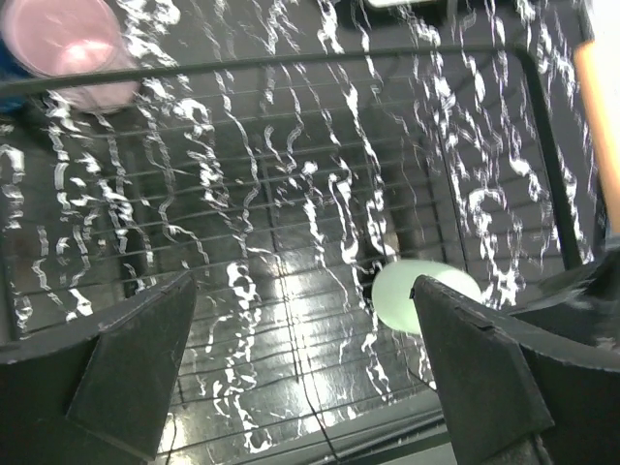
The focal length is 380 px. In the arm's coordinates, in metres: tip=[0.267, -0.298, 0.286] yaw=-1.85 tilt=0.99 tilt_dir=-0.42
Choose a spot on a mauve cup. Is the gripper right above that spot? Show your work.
Mauve cup: at (56, 38)
Where the gripper would land: (258, 279)
Error right in the picture ≈ -0.202 m
Error up in the picture ≈ 0.229 m
Picture right, in the arm's axes = (cos(yaw), sin(yaw)) = (cos(-1.85), sin(-1.85)) = (-0.276, -0.961)
Picture up, in the arm's axes = (-sin(yaw), cos(yaw)) = (0.961, -0.276)
Move = error right · picture right + error up · picture up = -0.202 · (-0.276, -0.961) + 0.229 · (0.961, -0.276) = (0.276, 0.131) m
Goal = tip + move = (0.267, -0.298) + (0.276, 0.131) = (0.543, -0.167) m
Length of the move = √(0.276² + 0.131²) = 0.306 m
Lined up (within 0.02 m)? 0.306 ≥ 0.02, so no
